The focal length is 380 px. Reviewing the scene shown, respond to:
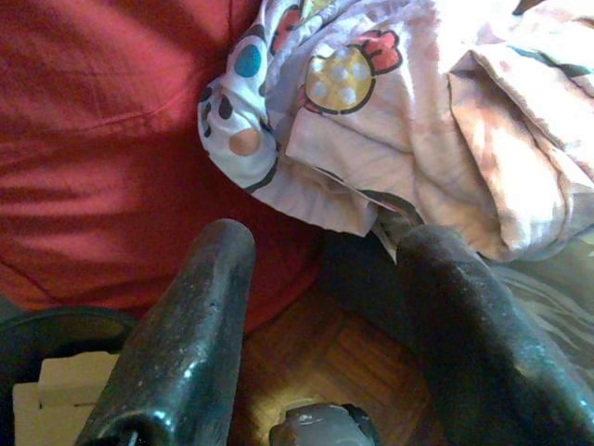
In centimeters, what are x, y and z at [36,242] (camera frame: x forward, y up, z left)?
(30.6, -1.5, 21.4)

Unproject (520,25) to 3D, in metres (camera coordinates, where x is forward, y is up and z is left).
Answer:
(0.344, 0.185, -0.210)

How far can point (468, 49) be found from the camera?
0.289 m

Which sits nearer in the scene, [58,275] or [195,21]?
[195,21]

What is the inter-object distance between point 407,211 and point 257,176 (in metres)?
0.141

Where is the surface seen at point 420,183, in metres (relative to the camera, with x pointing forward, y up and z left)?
(0.313, 0.033, -0.105)

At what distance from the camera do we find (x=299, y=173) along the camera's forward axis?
1.159ft

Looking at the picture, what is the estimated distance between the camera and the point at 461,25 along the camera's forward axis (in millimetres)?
306

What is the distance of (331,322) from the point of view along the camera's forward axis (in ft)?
2.182

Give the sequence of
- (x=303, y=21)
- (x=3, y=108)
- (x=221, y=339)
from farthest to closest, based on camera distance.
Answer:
1. (x=303, y=21)
2. (x=3, y=108)
3. (x=221, y=339)

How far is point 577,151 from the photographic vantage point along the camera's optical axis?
0.869 ft

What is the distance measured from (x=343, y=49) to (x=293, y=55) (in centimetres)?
4.6

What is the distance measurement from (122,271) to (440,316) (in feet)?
1.241

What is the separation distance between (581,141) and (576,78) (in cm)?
5.1

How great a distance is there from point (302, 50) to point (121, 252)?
0.855ft

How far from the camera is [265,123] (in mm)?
337

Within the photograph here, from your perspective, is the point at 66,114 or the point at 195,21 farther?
the point at 195,21

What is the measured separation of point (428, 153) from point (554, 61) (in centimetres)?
11.6

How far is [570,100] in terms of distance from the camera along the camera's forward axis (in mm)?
273

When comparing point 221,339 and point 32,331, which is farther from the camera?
point 32,331

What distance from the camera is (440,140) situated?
0.291 m

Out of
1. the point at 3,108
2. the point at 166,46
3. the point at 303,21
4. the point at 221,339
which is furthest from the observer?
the point at 303,21

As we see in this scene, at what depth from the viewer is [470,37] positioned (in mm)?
301
